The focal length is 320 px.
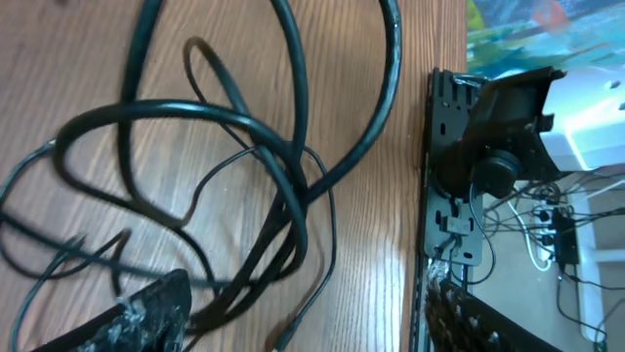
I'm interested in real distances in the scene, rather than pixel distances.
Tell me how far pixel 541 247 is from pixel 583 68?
146.6 cm

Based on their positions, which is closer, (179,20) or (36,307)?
(36,307)

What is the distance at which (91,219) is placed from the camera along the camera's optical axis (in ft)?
1.04

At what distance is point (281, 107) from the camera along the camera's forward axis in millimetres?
388

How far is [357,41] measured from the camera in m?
0.43

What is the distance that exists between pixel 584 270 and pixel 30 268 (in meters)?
1.79

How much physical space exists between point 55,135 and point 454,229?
1.435 ft

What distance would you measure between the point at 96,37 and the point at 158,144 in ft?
0.51

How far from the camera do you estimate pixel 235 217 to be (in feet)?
1.12

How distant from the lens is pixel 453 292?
0.265 ft

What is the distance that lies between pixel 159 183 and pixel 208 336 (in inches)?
6.44

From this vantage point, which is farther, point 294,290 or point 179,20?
point 179,20

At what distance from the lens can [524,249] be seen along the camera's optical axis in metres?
1.36

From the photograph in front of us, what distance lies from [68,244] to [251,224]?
17.6 cm

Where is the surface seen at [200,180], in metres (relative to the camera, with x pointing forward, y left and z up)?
(0.345, 0.123, -0.004)

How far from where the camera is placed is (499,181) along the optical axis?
25.5 centimetres

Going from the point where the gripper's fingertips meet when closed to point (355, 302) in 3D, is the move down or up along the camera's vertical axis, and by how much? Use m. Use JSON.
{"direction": "down", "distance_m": 0.101}

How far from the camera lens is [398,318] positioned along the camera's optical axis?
0.34 metres

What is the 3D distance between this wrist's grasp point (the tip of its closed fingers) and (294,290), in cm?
25.2

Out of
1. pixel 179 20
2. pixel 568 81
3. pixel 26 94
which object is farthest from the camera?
pixel 179 20

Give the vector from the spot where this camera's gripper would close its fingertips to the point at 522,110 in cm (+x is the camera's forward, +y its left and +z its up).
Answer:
(14.2, -15.9, 8.3)

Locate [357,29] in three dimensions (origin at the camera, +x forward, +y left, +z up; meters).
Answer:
(0.438, -0.062, 0.203)

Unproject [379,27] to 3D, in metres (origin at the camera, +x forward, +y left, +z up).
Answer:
(0.446, -0.093, 0.210)

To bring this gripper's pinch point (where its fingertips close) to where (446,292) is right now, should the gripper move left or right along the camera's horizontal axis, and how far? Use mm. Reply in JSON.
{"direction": "right", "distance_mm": 36}

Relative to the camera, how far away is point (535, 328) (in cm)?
127.5

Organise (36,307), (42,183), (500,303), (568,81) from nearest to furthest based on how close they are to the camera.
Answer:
(568,81), (36,307), (42,183), (500,303)
